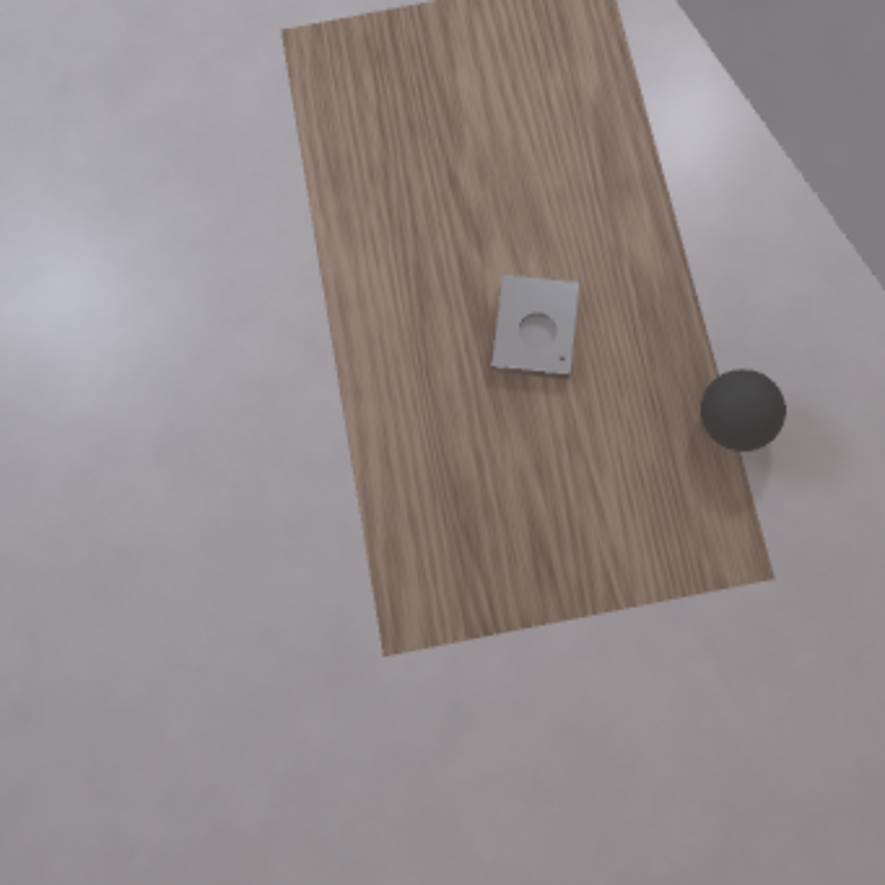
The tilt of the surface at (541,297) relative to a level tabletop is 0°.
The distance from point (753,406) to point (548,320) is 0.19 m.
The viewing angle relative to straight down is 12°.
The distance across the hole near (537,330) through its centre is 0.03 m.
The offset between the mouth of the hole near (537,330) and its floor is 0.01 m.
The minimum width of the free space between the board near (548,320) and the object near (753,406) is 0.11 m.
